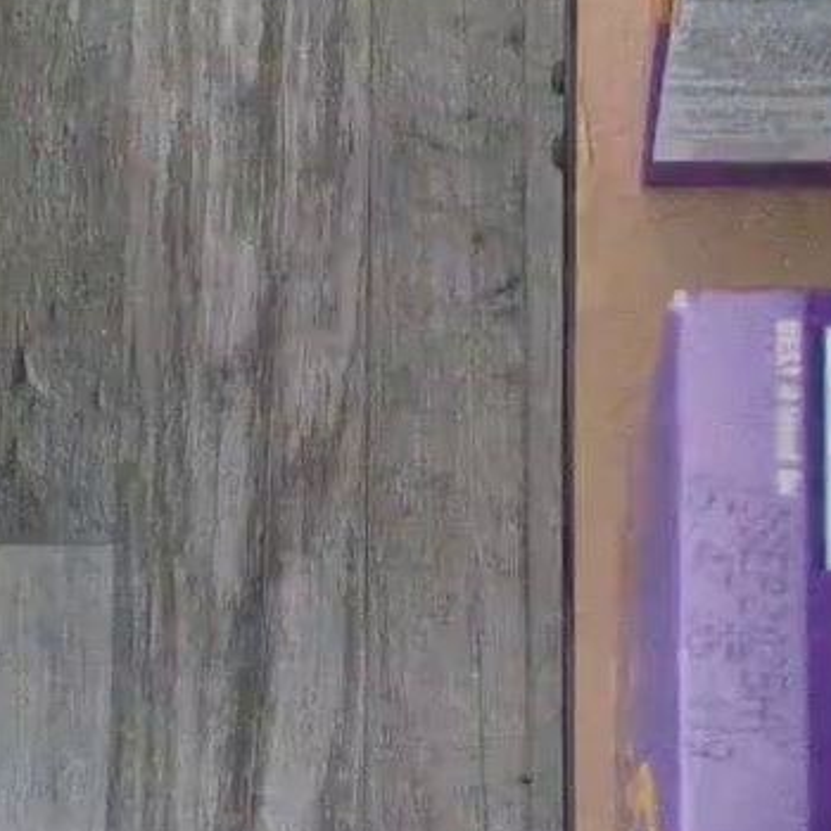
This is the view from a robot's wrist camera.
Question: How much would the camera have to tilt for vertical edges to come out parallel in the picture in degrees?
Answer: 78 deg.

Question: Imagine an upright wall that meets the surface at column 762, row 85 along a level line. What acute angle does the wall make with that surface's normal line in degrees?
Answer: 89 deg.

